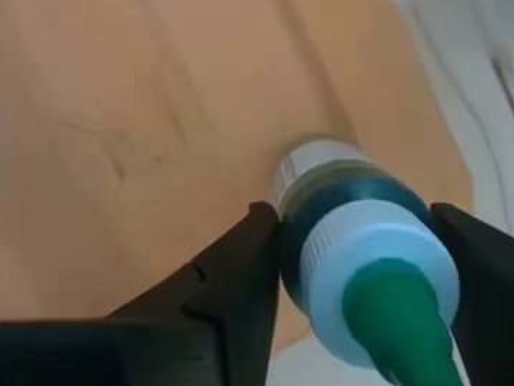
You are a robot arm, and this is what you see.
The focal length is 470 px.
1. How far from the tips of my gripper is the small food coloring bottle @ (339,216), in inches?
My estimate: 0.9 in.
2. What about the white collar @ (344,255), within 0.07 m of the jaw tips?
yes
